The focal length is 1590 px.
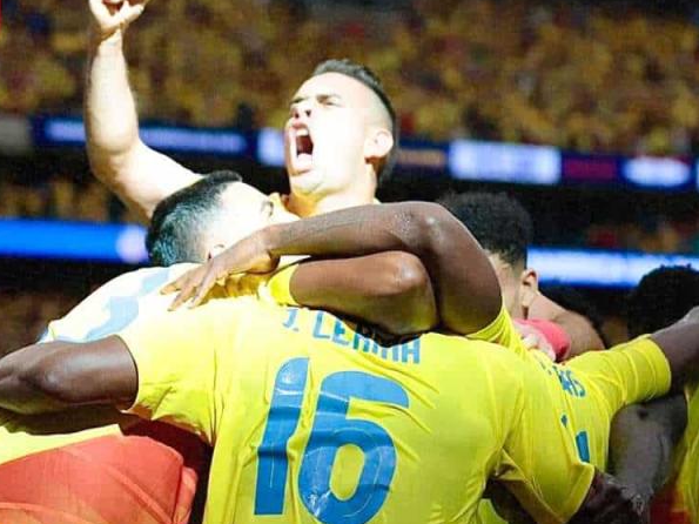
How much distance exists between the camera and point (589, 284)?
42.6 feet

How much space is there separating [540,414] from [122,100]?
1.60m

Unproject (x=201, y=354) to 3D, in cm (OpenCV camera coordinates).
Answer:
(-25, 16, 274)

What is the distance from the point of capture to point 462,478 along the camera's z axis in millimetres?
2773

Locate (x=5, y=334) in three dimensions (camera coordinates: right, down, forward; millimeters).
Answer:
(-2692, 566, 12510)

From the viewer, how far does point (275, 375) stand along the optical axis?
274cm

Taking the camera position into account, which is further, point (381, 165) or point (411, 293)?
point (381, 165)

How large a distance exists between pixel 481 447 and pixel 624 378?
21.3 inches

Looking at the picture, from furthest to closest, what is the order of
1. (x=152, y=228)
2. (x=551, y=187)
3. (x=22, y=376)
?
(x=551, y=187) > (x=152, y=228) > (x=22, y=376)

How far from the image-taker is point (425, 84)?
559 inches

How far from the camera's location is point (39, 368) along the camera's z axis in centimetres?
266

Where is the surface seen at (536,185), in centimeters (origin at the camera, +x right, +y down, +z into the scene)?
(151, -62, 1280)

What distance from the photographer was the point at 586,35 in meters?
15.0

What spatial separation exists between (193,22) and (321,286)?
38.1 feet

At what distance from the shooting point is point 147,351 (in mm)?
2675

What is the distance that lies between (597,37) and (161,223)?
12.2m

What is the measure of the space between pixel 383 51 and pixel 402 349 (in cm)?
1183

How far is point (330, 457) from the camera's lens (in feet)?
8.92

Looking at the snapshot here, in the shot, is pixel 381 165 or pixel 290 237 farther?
pixel 381 165

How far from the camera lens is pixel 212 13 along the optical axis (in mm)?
14248

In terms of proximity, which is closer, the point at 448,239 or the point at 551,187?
the point at 448,239

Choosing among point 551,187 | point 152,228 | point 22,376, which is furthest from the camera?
point 551,187

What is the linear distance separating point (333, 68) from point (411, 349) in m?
1.30
